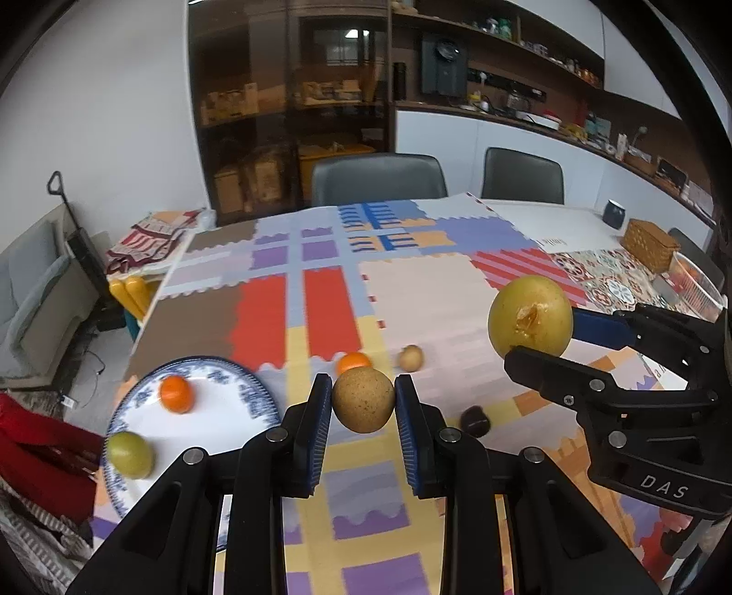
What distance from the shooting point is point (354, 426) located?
11.0 centimetres

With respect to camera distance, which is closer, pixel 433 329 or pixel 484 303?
pixel 433 329

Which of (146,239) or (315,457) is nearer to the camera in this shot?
(315,457)

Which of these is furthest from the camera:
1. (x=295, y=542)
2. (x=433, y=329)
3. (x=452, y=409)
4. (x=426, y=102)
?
(x=426, y=102)

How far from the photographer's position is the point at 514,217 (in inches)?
23.84

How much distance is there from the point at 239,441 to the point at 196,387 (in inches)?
3.48

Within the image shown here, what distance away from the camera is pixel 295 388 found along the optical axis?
0.891 ft

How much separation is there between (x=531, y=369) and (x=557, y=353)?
0.80 inches

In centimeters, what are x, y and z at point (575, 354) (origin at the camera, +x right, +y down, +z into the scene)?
(27.9, 5.7, 28.9)

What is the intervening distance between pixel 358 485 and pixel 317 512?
42 millimetres

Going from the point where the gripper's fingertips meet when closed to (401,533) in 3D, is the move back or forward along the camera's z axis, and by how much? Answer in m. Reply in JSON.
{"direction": "forward", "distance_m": 0.037}

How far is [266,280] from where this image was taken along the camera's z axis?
41.1 cm

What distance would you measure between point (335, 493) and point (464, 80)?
5.765 ft

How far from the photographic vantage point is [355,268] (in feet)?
1.41

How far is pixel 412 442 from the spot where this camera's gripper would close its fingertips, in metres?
0.06

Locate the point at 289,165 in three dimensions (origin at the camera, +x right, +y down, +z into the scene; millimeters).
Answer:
(-336, -670, 1142)

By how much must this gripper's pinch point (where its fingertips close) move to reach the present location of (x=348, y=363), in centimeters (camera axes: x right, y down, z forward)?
(-1.4, 1.5, 13.4)

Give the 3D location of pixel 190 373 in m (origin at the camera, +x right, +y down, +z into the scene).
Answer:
(-0.194, 0.070, 0.268)

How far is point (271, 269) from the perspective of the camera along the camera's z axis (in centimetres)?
43.2

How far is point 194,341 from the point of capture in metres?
0.32

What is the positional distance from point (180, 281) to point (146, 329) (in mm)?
120

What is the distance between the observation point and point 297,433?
0.258ft

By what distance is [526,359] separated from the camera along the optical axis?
0.376ft

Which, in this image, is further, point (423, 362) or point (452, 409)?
point (423, 362)

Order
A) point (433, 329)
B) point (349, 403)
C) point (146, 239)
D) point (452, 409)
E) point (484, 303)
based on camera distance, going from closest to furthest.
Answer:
point (349, 403) < point (452, 409) < point (433, 329) < point (484, 303) < point (146, 239)

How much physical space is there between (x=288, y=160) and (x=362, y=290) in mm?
1048

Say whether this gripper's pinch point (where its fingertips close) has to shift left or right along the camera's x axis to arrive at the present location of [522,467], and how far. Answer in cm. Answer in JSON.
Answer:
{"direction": "right", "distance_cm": 4.4}
